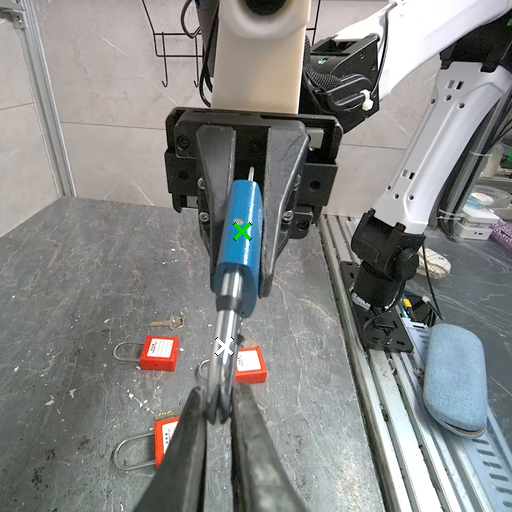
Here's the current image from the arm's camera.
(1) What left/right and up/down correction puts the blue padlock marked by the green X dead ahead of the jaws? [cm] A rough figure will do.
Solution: Right 1 cm, up 5 cm.
